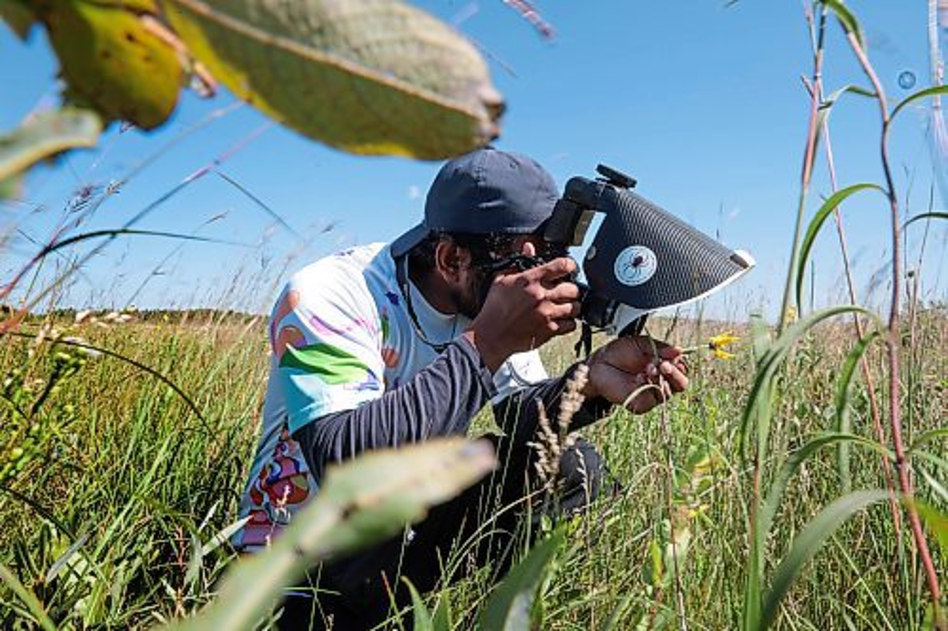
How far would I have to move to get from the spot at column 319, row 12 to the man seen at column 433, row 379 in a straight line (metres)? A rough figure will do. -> 1.24 metres.
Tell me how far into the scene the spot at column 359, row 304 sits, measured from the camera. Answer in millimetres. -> 2186 millimetres.
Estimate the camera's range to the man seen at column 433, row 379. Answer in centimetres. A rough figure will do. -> 207 centimetres.
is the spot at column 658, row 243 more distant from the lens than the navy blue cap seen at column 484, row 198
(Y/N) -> N.
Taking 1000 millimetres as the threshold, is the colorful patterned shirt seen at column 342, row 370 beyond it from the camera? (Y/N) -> Y.
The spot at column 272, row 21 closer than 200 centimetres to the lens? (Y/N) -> Y.
